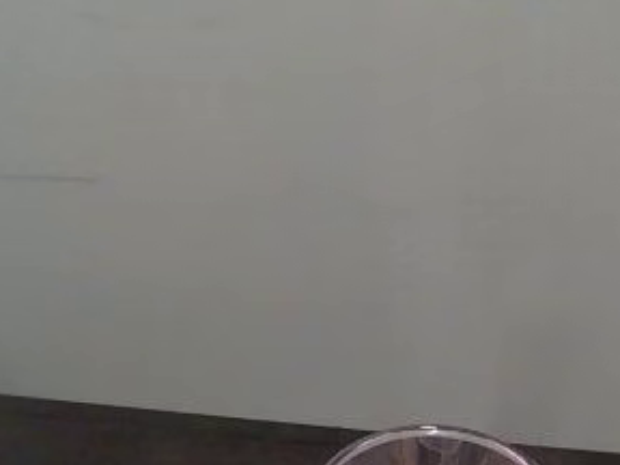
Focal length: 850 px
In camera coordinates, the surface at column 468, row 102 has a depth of fifty-six centimetres.
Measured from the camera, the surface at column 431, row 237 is sixty-three centimetres away.
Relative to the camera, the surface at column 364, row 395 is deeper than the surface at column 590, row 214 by fourteen centimetres.
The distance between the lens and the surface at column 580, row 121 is fifty-five centimetres.
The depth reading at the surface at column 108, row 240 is sixty-nine centimetres.
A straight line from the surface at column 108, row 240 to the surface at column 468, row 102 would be thirty-one centimetres long.
